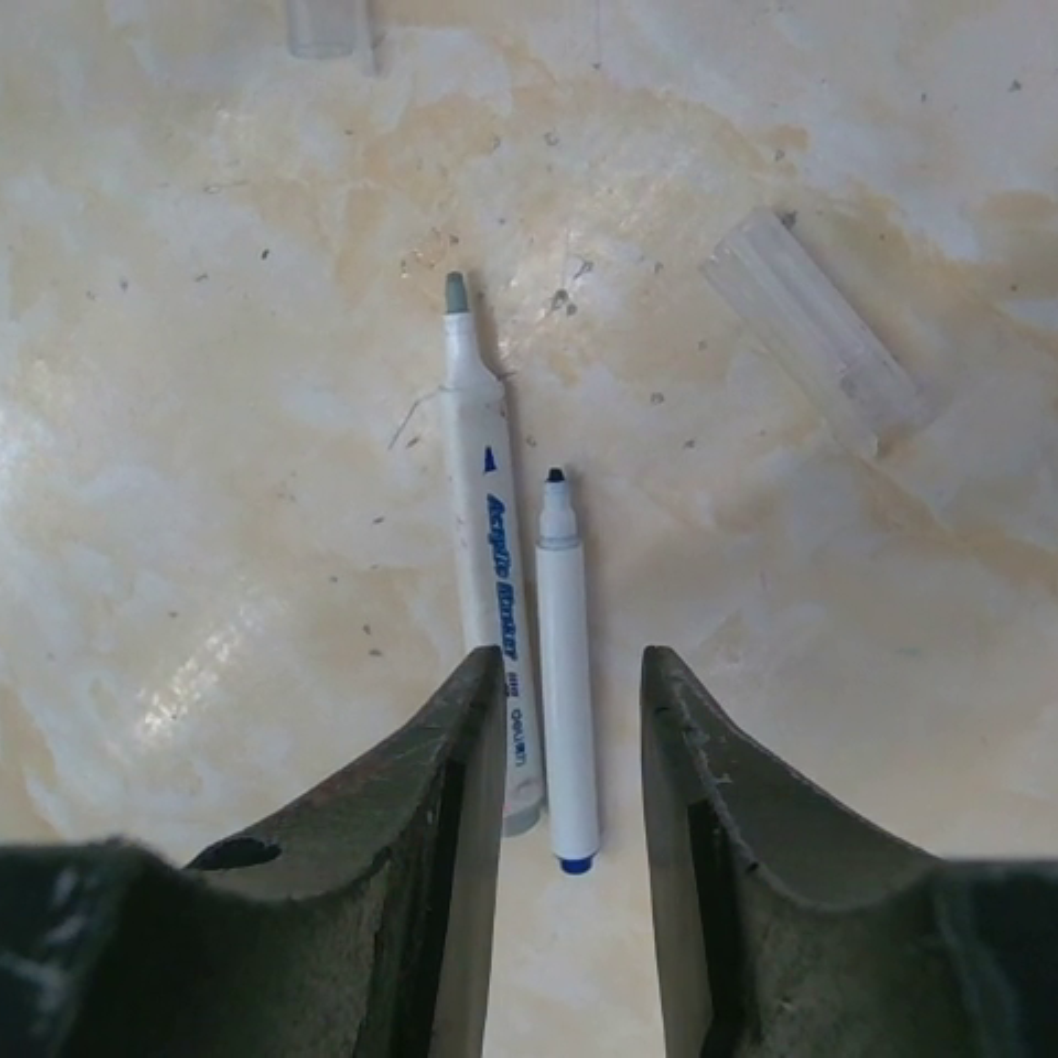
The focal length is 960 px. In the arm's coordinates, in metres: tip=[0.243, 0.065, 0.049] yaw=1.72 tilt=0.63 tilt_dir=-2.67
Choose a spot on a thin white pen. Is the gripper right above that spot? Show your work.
Thin white pen: pixel (556, 541)
Where the gripper would land: (624, 588)
Gap right in the image ~ -0.012 m
Gap up in the image ~ 0.010 m
Image right, in the arm's axes = (cos(yaw), sin(yaw)) = (cos(1.72), sin(1.72)) = (-0.149, 0.989)
Image up, in the arm's axes = (-sin(yaw), cos(yaw)) = (-0.989, -0.149)
Move = gap right * image right + gap up * image up = -0.012 * (-0.149, 0.989) + 0.010 * (-0.989, -0.149) = (-0.008, -0.013) m
Target = tip + move = (0.243, 0.065) + (-0.008, -0.013) = (0.235, 0.052) m
Length of the move = sqrt((-0.008)**2 + (-0.013)**2) = 0.015 m
Lined up (within 0.02 m)? 0.015 < 0.02, so yes
